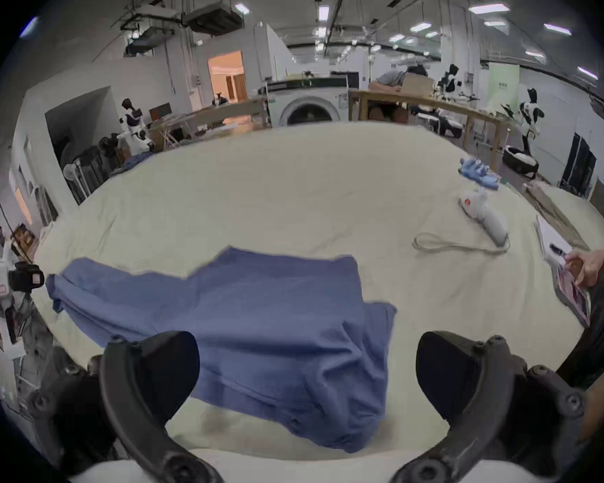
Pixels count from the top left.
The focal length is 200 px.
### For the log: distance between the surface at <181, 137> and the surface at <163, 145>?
About 112.3 cm.

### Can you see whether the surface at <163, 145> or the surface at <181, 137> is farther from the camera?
The surface at <181, 137>.

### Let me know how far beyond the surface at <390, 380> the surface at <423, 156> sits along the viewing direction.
About 36.2 cm.

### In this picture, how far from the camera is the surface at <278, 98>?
About 116.4 cm.

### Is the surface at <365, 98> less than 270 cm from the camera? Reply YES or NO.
YES.

